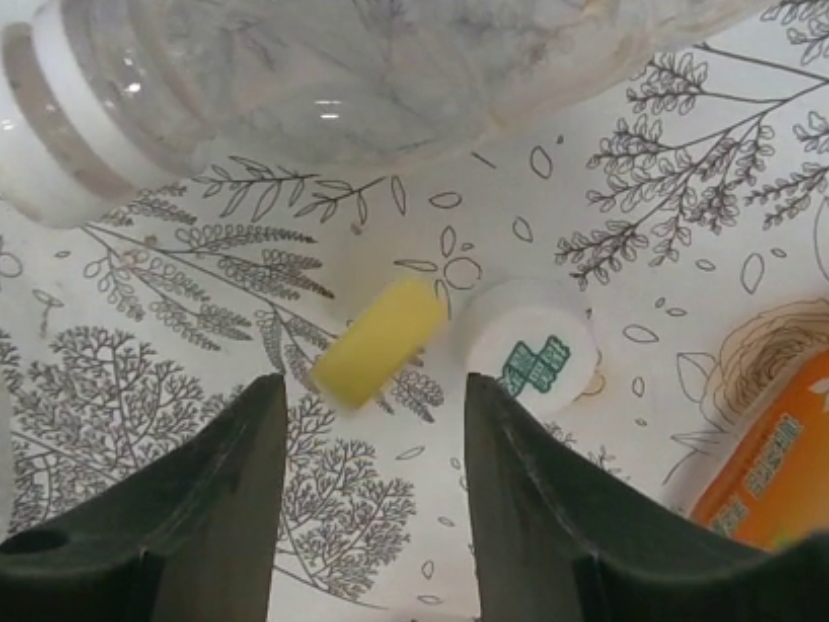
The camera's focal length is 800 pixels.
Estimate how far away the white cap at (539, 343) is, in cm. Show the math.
Actual span: about 3.3 cm
Edges: (475, 299), (591, 378)
Apparent span = sqrt((591 - 475)^2 + (378 - 299)^2) = 140 px
Depth = focal length * actual span / apparent span = 800 * 3.3 / 140 = 18.9 cm
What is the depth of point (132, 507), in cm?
8.5
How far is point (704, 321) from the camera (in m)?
0.182
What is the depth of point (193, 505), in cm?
8.5
